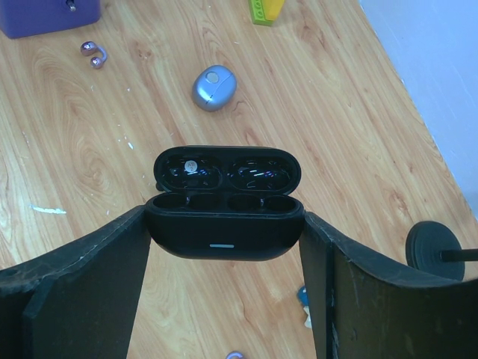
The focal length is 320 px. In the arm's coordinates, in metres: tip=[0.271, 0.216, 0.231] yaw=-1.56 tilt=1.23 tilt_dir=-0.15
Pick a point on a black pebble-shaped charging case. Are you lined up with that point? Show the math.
Black pebble-shaped charging case: pixel (225, 215)
Spot straight below the gripper: (224, 216)
Error right in the picture ≈ -0.008 m
Error up in the picture ≈ -0.004 m
Picture right, in the arm's axes = (cos(yaw), sin(yaw)) = (cos(-1.56), sin(-1.56)) = (0.011, -1.000)
Picture up, in the arm's axes = (-sin(yaw), cos(yaw)) = (1.000, 0.011)
Move = error right · picture right + error up · picture up = -0.008 · (0.011, -1.000) + (-0.004) · (1.000, 0.011) = (-0.004, 0.008) m
Goal = tip + move = (0.271, 0.216) + (-0.004, 0.008) = (0.267, 0.224) m
Length of the move = √((-0.004)² + 0.008²) = 0.009 m
Lined up (within 0.02 m)? 0.009 < 0.02, so yes
